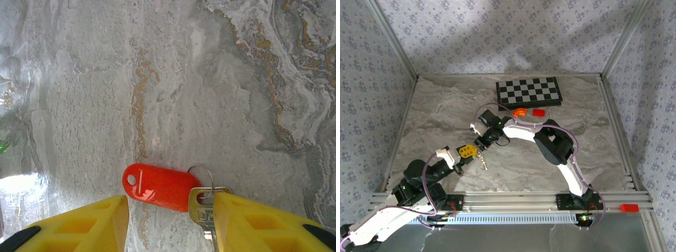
The lateral move that lines the hand up with the keys located at (157, 188) is 0.7 cm left.
Projected onto the approach axis, the distance from the fingertips to the keys located at (157, 188) comes to 1.9 cm.
